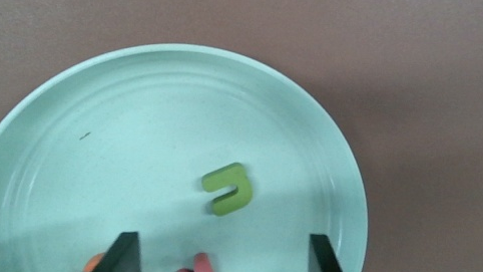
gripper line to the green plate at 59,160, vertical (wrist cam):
up: 3.0 centimetres
